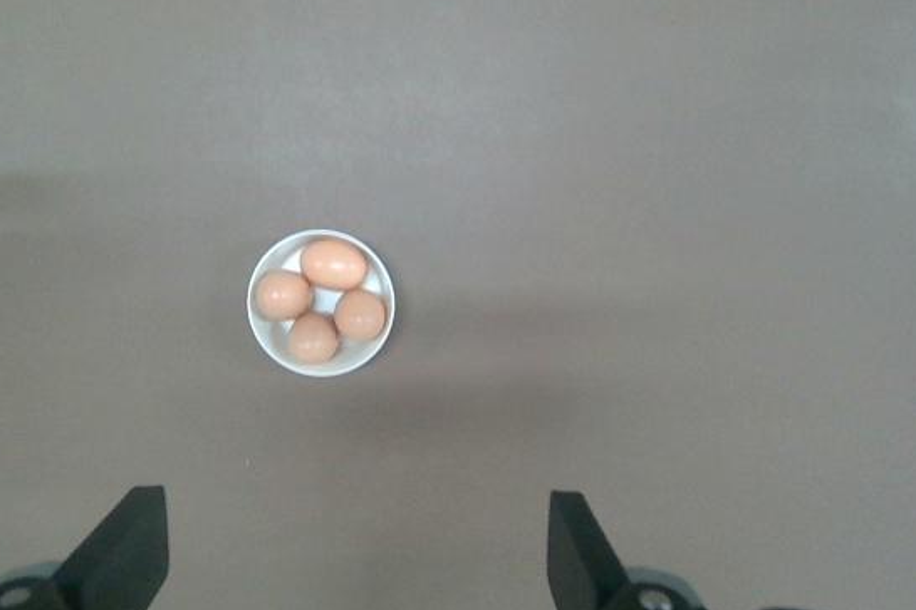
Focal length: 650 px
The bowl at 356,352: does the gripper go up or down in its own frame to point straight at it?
Down.
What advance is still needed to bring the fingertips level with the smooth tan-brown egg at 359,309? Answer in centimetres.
Approx. 36.3 cm.
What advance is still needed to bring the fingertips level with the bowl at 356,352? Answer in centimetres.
Approx. 37.3 cm.
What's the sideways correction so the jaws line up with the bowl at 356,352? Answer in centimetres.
2.7 cm left.
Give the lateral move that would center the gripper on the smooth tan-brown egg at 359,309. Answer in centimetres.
2.4 cm left.
